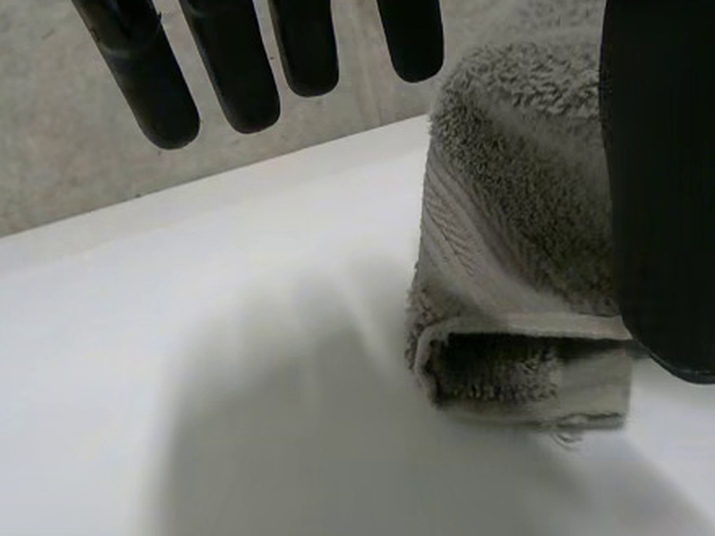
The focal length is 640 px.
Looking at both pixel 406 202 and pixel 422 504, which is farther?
pixel 406 202

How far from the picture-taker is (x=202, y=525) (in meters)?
0.264

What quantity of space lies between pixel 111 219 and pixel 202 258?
14.5cm

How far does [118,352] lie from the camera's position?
37.2cm

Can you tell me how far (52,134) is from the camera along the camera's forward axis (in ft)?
1.837

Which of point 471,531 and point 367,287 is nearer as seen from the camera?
point 471,531

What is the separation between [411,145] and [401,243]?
0.529 feet

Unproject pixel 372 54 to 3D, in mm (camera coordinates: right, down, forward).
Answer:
(14, -200, 589)

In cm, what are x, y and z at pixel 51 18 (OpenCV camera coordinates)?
(-25.1, -20.6, 53.2)

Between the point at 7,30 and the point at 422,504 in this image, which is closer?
the point at 422,504

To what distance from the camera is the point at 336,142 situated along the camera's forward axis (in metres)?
0.596

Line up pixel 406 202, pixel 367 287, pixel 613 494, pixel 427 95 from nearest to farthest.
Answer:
pixel 613 494 → pixel 367 287 → pixel 406 202 → pixel 427 95

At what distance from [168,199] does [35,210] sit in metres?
0.120

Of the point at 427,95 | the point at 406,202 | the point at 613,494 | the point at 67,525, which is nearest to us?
the point at 613,494

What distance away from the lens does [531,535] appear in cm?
22.5

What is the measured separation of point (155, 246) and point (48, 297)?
7.9cm

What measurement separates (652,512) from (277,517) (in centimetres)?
14.0

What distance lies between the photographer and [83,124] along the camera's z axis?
562 millimetres

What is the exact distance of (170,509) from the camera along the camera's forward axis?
274 mm

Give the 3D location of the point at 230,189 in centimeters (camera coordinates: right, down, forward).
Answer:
(-10.6, -6.7, 54.7)

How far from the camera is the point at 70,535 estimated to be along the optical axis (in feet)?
0.901

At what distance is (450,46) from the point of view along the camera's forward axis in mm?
600

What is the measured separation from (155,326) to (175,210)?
172mm
